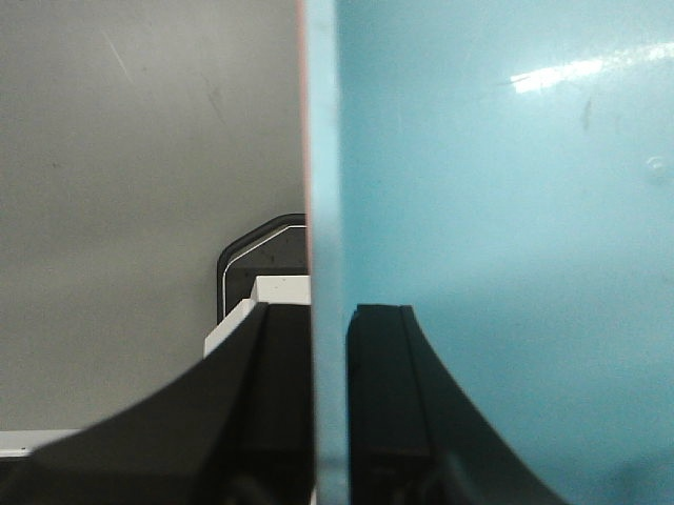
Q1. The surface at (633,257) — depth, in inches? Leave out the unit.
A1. 7.4

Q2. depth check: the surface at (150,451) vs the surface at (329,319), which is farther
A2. surface at (329,319)

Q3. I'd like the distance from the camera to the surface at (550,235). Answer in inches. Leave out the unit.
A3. 7.4

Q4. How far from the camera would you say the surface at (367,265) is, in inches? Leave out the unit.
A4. 7.5

